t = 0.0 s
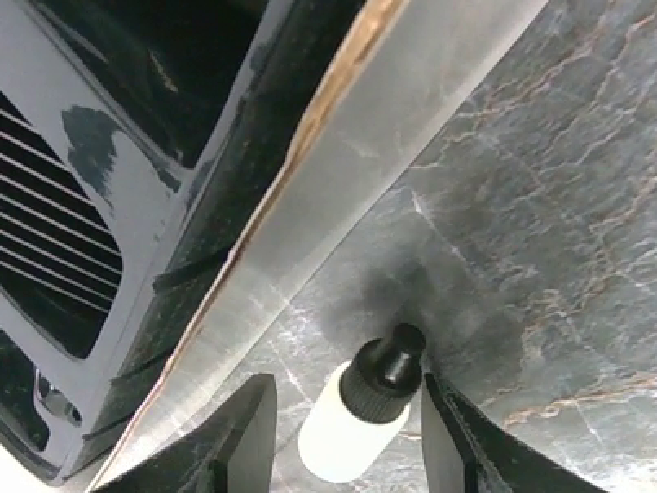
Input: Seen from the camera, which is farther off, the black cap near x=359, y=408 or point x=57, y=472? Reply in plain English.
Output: Point x=57, y=472 is further away.
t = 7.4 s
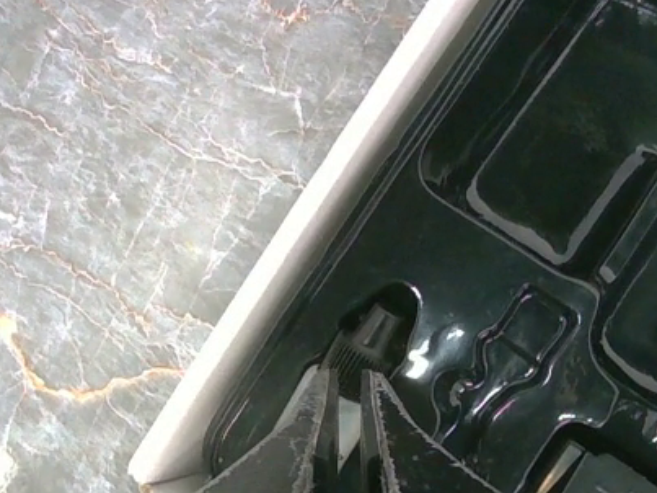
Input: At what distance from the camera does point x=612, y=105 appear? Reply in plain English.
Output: Approximately 17.7 cm.
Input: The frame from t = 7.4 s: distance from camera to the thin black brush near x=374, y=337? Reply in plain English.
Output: About 15.4 cm from the camera.
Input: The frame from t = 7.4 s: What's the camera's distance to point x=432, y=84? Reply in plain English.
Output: 15.7 cm from the camera.
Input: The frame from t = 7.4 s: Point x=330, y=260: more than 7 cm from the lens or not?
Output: yes
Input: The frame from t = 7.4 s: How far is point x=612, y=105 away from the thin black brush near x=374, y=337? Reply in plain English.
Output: About 9.4 cm apart.
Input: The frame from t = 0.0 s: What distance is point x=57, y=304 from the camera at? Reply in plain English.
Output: 12.7 cm, roughly.
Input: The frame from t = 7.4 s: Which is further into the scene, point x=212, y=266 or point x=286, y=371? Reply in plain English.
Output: Point x=212, y=266 sits farther back.
